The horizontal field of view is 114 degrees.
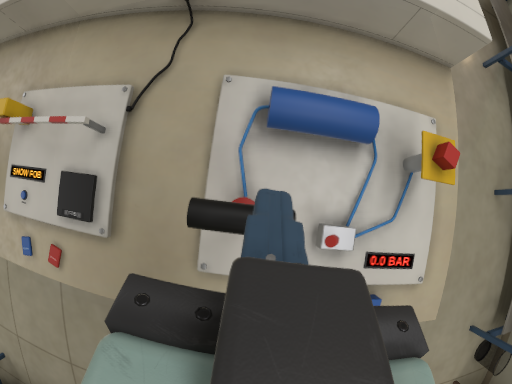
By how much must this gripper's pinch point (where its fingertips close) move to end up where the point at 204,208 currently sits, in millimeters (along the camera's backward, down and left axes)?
(-28, 1, 47)

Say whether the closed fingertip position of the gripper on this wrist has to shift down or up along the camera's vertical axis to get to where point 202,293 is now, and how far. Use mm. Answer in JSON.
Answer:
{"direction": "down", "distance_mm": 18}

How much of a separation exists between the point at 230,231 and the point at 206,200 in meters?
0.029

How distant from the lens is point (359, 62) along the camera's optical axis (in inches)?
18.49

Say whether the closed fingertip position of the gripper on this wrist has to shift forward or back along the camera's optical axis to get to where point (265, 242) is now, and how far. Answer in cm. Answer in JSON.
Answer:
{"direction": "back", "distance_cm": 5.0}

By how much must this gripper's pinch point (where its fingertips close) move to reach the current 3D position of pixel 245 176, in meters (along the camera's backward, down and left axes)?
(-0.277, -0.037, 0.027)

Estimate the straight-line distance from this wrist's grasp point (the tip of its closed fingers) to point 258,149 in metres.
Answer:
0.292

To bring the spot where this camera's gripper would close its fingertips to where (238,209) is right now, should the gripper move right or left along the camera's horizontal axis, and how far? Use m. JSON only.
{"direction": "left", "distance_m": 0.022}

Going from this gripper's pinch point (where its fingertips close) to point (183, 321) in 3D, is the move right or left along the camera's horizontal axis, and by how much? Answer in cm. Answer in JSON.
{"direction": "left", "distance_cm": 2.8}

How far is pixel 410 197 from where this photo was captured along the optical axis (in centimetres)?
44.6

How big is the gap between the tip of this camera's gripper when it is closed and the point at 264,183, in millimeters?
279

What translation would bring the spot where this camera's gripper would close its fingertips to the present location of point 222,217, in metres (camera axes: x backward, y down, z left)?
(-0.027, 0.008, 0.033)

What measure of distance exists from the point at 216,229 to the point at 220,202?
0.067ft

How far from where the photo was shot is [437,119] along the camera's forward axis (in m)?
0.473

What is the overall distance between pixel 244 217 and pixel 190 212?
40 millimetres

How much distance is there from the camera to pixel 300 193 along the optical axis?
17.23 inches

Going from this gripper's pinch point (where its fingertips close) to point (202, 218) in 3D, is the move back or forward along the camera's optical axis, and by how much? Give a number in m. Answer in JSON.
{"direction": "forward", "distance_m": 0.026}

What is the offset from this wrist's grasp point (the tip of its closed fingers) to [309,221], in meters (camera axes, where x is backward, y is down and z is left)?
(-0.279, 0.040, -0.083)

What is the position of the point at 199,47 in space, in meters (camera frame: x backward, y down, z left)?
(-0.458, -0.293, 0.114)

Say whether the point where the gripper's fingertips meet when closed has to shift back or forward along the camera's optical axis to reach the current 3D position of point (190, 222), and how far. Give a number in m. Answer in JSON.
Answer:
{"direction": "forward", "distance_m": 0.028}
